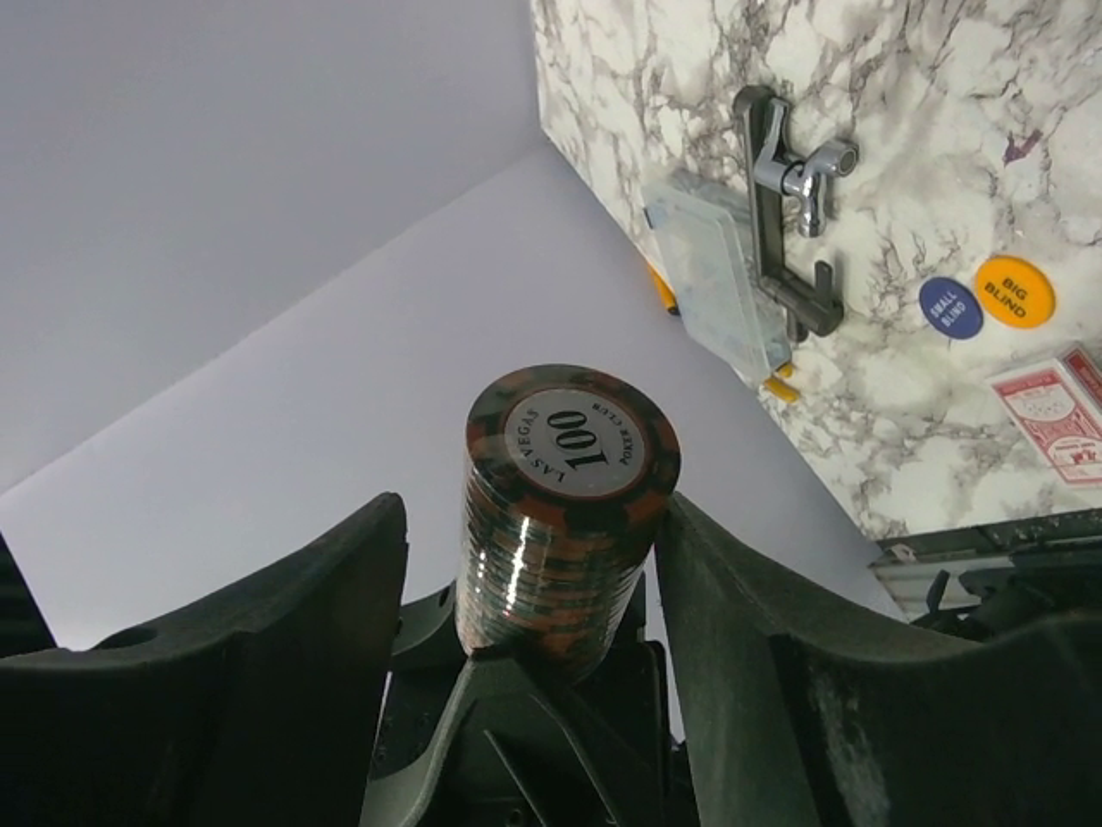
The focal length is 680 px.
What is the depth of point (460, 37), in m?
0.749
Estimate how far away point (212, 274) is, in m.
0.824
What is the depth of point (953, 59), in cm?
35.1
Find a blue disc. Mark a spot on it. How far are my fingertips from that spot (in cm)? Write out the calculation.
Where the fingertips would meet: at (529, 507), depth: about 14.9 cm
Blue disc: at (951, 305), depth: about 45.2 cm
Ahead = object depth - fingertip depth = 45.2 - 14.9 = 30.3 cm
Right of the fingertips: about 27.3 cm
Down from the fingertips: about -9.6 cm
Distance = sqrt(ahead^2 + right^2 + down^2) = sqrt(30.3^2 + 27.3^2 + (-9.6)^2) = 41.9 cm
